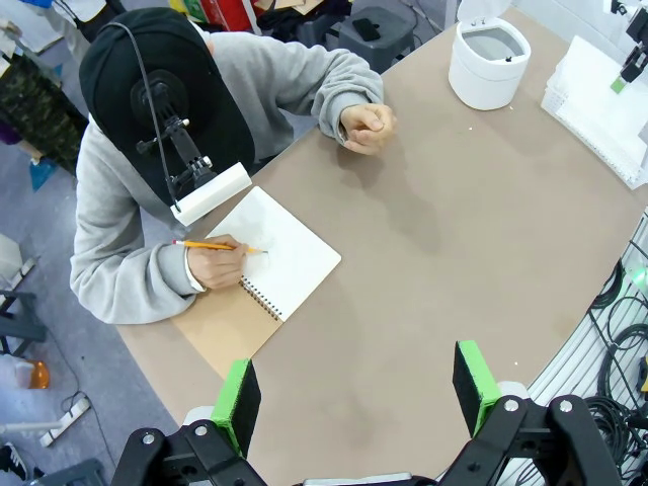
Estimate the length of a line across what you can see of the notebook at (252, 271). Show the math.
Actual span ≈ 28.1 cm
Endpoints: (188, 339), (300, 222)
Apparent span = sqrt((300 - 188)^2 + (339 - 222)^2) = 162 px
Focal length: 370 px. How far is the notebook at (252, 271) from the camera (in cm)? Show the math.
Depth = focal length * actual span / apparent span = 370 * 28.1 / 162 = 64.2 cm
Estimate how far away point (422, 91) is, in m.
0.67
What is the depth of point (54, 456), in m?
1.35
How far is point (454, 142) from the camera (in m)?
0.63
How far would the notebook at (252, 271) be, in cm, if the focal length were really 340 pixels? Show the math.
Depth = focal length * actual span / apparent span = 340 * 28.1 / 162 = 59.0 cm
